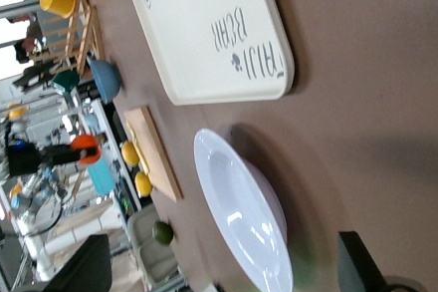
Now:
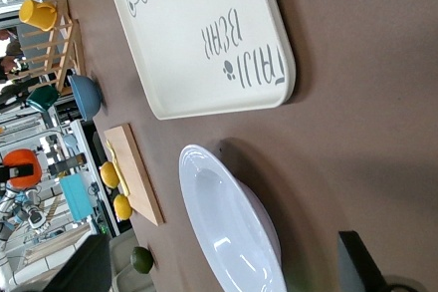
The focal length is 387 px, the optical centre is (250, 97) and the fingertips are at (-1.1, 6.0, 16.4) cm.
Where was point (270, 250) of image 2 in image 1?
[275, 225]
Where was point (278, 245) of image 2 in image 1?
[283, 219]
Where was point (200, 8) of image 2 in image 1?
[209, 5]
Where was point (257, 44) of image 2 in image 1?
[260, 40]
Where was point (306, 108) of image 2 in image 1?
[304, 99]
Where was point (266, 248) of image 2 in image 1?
[273, 222]
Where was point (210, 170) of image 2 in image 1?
[222, 153]
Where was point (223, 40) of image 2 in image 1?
[230, 35]
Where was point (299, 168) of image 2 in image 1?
[300, 152]
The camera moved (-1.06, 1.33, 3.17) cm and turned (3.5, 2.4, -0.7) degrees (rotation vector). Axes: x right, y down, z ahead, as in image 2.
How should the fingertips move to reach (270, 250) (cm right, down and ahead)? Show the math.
Match in image 1: (275, 225)
Lens distortion: small
Without the rotation = (275, 225) rotated by (-3.5, -2.4, 0.7) degrees = (257, 252)
Disparity in x = 257 − 270 = -13 px
Pixels from centre = 257 − 250 = 7 px
Depth = (focal length × move right − pixels from centre × move ahead) / disparity = (387 × (-1.06) − 7 × 3.17) / (-13) = (-410.22 − 22.19) / (-13) = -432.41 / (-13) = 33.3 cm
Right of the camera = (x − centre x) × depth / focal length = (270 − 250) × 33.3 / 387 = 1.7 cm
Down from the camera = (y − centre y) × depth / focal length = (250 − 97) × 33.3 / 387 = 13.2 cm
Offset = (right, down, depth) − fingertips = (1.7, 13.2, 33.3) − (-1.1, 6.0, 16.4) = (2.8, 7.2, 16.9) cm
Between the fingers? no
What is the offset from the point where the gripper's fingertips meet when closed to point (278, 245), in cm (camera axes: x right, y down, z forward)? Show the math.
Match in image 1: (283, 219)
Lens distortion: small
Without the rotation = (283, 219) rotated by (-3.5, -2.4, 0.7) degrees = (266, 245)
Disparity in x = 266 − 278 = -12 px
Pixels from centre = 266 − 250 = 16 px
Depth = (focal length × move right − pixels from centre × move ahead) / disparity = (387 × (-1.06) − 16 × 3.17) / (-12) = (-410.22 − 50.72) / (-12) = -460.94 / (-12) = 38.4 cm
Right of the camera = (x − centre x) × depth / focal length = (278 − 250) × 38.4 / 387 = 2.8 cm
Down from the camera = (y − centre y) × depth / focal length = (245 − 97) × 38.4 / 387 = 14.7 cm
Offset = (right, down, depth) − fingertips = (2.8, 14.7, 38.4) − (-1.1, 6.0, 16.4) = (3.9, 8.7, 22.0) cm
Between the fingers? no
